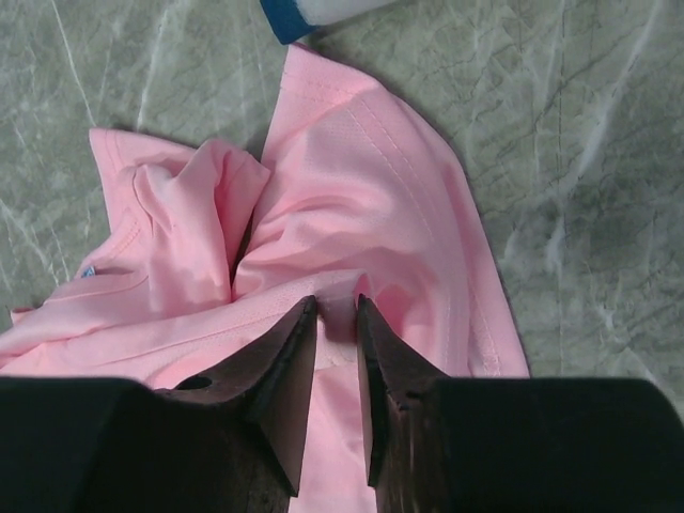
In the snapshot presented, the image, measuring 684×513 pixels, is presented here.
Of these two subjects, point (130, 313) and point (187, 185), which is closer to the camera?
point (187, 185)

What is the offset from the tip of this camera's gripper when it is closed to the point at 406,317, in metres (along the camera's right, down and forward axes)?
(0.028, 0.007, 0.019)

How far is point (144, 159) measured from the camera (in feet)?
0.684

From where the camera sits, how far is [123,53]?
0.705 ft

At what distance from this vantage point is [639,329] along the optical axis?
156 millimetres

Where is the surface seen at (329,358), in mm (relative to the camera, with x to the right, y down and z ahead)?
(-8, 41, 164)

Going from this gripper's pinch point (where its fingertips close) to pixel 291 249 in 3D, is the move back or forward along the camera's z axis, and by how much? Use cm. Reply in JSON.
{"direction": "forward", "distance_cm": 2.4}

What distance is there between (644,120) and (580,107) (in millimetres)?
20

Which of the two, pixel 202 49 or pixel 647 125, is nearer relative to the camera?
pixel 647 125

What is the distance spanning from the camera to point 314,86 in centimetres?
16.9

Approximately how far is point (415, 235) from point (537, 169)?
0.165 feet

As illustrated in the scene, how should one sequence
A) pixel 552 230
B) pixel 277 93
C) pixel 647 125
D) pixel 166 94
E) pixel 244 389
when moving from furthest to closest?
pixel 166 94, pixel 277 93, pixel 552 230, pixel 647 125, pixel 244 389

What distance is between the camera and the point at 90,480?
3.1 centimetres

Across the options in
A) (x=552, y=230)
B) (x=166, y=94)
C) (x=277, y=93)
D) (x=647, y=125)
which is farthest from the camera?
(x=166, y=94)

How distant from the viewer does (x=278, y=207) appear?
183 mm

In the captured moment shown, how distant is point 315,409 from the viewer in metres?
0.200

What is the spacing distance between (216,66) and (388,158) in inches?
3.87

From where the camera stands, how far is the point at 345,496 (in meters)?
0.221

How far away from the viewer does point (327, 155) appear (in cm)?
16.6

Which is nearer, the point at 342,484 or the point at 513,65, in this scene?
the point at 513,65

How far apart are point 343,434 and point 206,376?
0.136 metres

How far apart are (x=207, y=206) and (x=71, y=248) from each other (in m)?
0.173

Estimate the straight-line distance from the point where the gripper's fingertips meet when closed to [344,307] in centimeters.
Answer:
0.6

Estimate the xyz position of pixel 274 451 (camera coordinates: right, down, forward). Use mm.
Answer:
(-14, 37, 79)

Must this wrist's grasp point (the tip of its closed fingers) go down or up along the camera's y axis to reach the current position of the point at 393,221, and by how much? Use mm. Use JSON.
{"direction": "up", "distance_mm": 31}

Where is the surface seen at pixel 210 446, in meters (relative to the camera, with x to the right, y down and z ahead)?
(-0.017, 0.024, 0.052)

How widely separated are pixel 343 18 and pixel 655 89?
0.345ft
